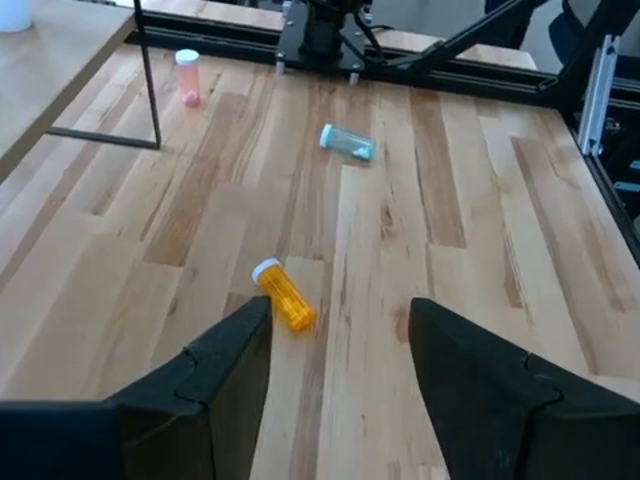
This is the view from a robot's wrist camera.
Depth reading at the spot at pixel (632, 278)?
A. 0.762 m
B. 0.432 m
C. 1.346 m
B. 0.432 m
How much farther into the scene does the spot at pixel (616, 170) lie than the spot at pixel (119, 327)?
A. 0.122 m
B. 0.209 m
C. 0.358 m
C. 0.358 m
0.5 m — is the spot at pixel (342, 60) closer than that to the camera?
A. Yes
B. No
B. No
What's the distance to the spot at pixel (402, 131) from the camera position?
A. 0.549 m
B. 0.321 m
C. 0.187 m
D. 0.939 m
A. 0.549 m
